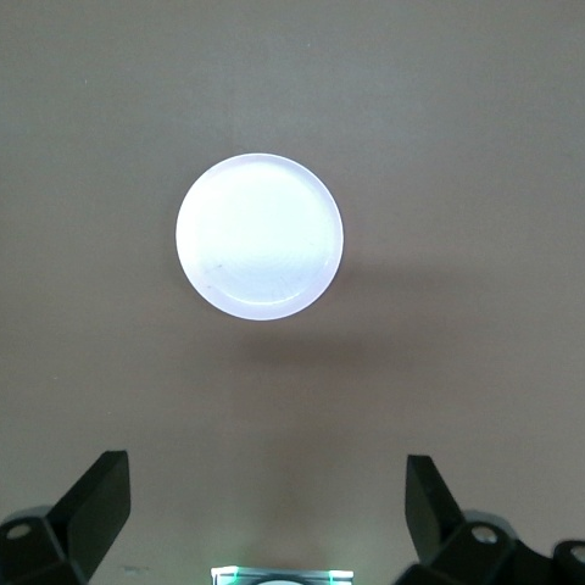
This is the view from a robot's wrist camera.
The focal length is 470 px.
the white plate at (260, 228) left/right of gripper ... left
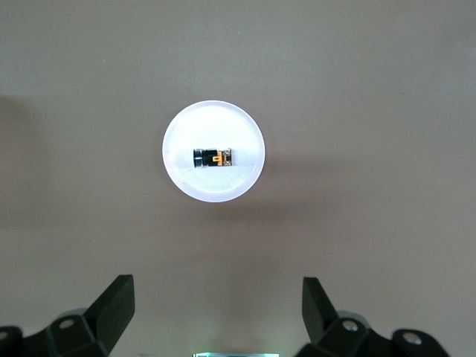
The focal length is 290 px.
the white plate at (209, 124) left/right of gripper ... left
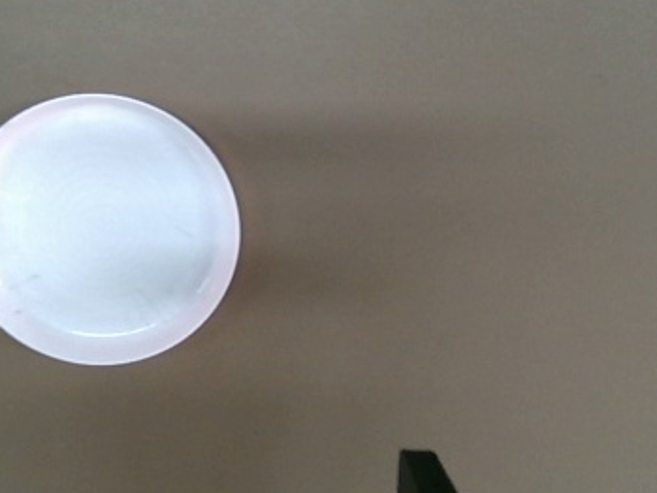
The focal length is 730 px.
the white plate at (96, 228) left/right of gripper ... left
